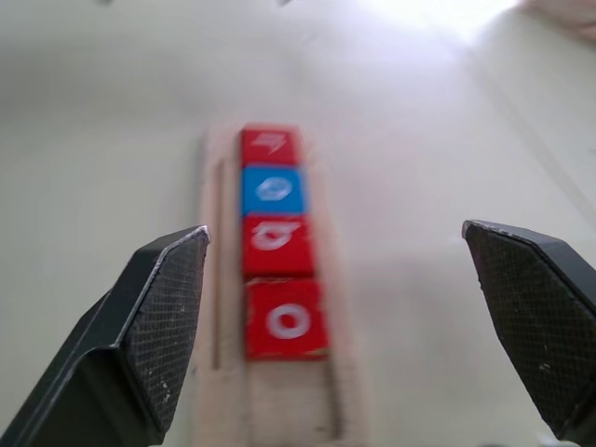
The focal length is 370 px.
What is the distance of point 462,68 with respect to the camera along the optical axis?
1.038 feet

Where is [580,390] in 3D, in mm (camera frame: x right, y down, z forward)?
(49, 28, 62)

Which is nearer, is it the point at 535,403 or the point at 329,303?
the point at 535,403

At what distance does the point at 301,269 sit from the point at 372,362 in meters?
0.05

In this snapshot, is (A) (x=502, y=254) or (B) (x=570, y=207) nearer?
(A) (x=502, y=254)

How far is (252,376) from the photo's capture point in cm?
13.6

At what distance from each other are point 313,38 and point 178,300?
298 mm

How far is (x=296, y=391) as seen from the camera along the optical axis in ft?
0.44

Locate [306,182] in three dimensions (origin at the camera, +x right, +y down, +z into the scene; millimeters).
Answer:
(8, -23, 205)

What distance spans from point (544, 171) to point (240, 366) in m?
0.23

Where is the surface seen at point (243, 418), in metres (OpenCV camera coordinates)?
(-0.017, 0.068, 0.127)

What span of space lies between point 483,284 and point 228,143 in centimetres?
16.2

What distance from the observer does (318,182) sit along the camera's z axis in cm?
20.6

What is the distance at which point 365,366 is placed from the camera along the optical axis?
143 mm

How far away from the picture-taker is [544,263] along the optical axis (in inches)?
2.75

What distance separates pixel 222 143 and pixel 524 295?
17.6cm

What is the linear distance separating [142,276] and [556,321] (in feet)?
0.25

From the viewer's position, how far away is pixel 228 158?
0.21 meters

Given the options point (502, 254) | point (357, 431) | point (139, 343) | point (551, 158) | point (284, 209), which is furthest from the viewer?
point (551, 158)

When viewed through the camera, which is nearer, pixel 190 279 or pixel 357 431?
pixel 190 279

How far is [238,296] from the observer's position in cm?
15.4

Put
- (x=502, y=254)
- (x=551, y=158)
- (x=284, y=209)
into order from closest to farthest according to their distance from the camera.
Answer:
(x=502, y=254)
(x=284, y=209)
(x=551, y=158)

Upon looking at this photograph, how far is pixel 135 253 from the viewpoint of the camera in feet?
0.24
